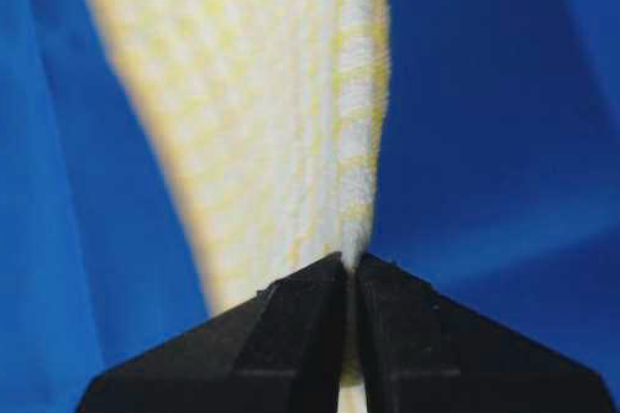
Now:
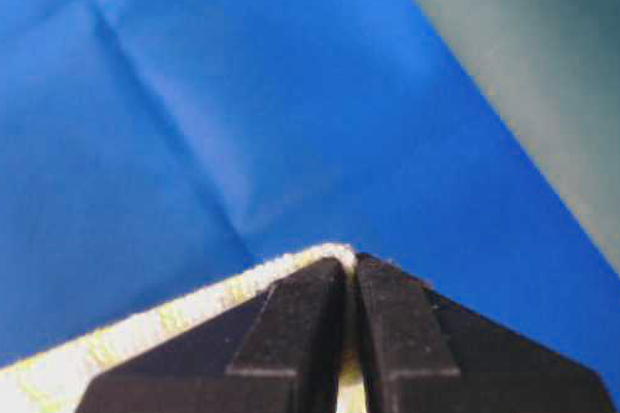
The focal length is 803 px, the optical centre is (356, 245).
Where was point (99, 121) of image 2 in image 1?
out of view
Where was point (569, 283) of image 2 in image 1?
out of view
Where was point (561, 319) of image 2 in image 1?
out of view
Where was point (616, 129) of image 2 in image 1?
out of view
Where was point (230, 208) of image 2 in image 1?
out of view
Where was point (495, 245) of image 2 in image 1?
out of view
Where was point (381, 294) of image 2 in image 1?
on the gripper
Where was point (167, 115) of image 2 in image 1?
out of view
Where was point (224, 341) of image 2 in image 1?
on the gripper
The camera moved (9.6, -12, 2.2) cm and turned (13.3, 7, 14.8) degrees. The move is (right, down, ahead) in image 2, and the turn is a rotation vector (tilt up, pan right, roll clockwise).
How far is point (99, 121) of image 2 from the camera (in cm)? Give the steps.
Match in image 1: out of view, so can't triangulate
Estimated depth ≈ 34.3 cm
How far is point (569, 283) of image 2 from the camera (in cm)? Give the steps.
Match in image 1: out of view, so can't triangulate
Estimated depth ≈ 30.3 cm
